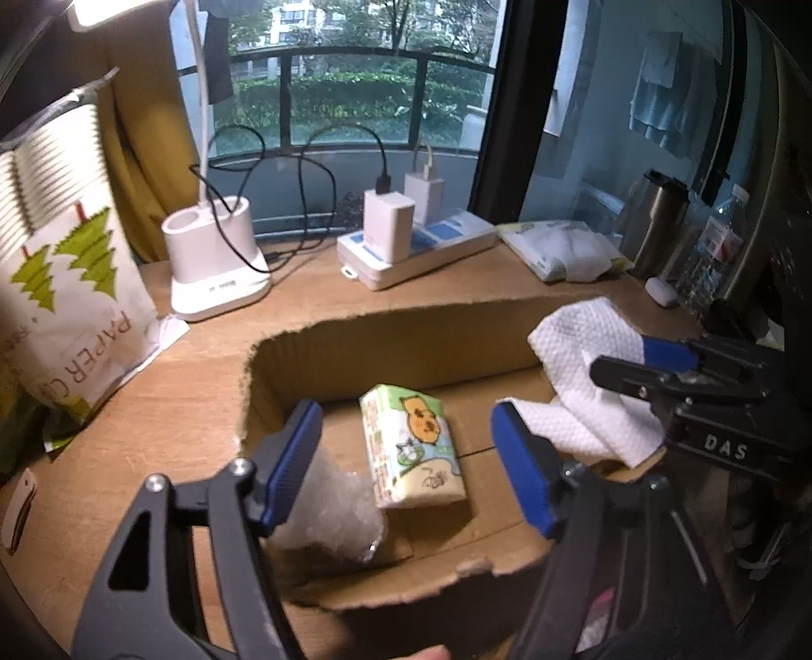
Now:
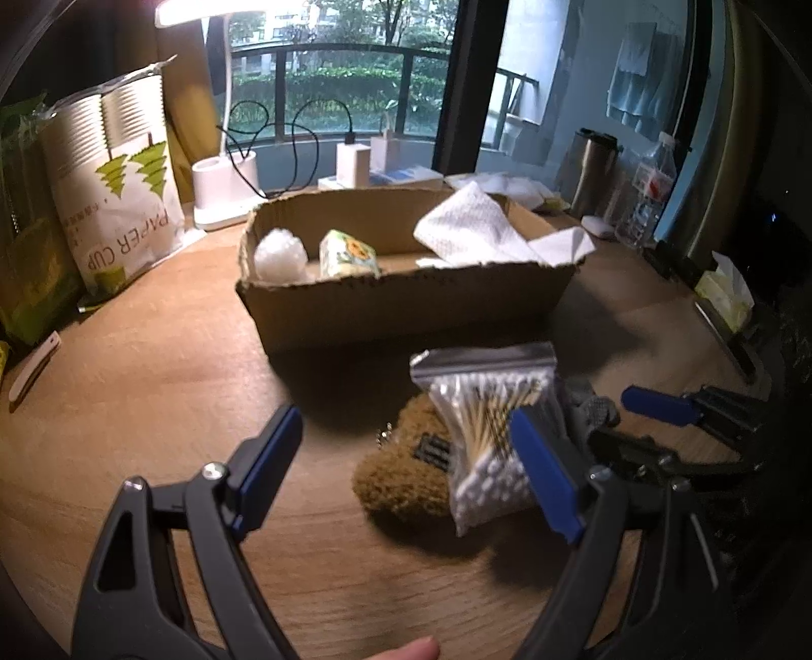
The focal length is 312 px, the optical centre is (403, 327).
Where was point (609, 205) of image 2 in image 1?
[670, 260]
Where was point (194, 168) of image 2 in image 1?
[166, 227]
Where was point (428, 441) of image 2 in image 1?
out of view
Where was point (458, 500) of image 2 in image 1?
out of view
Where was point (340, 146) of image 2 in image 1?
[370, 196]
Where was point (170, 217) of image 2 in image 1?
[133, 318]
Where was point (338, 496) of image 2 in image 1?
out of view
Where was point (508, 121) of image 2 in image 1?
hidden
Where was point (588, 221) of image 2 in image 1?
[653, 286]
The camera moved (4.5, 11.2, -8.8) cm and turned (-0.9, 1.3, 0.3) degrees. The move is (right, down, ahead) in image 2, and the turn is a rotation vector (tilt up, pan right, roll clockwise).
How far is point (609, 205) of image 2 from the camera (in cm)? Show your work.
Match in image 1: (670, 260)
Lens distortion: too large to triangulate
Estimated depth ≈ 46.2 cm
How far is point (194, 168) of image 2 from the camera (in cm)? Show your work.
Match in image 1: (166, 227)
Lens distortion: too large to triangulate
Estimated depth ≈ 30.0 cm
